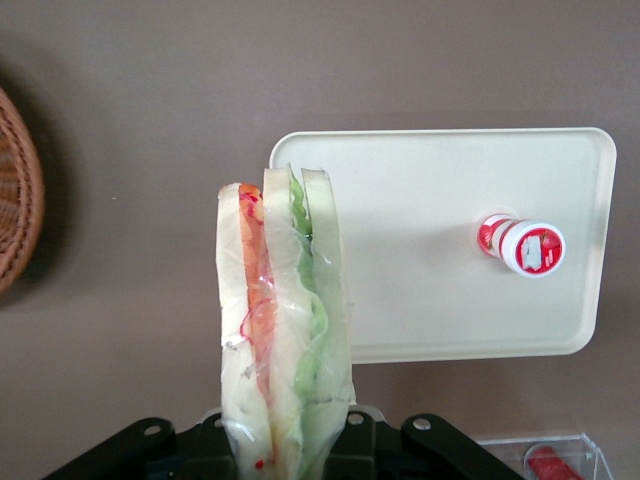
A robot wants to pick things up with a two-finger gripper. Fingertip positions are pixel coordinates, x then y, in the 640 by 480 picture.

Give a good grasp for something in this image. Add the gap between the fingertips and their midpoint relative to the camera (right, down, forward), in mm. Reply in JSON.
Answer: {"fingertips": [[504, 277], [535, 209]], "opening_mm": 75, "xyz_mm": [201, -2, 395]}

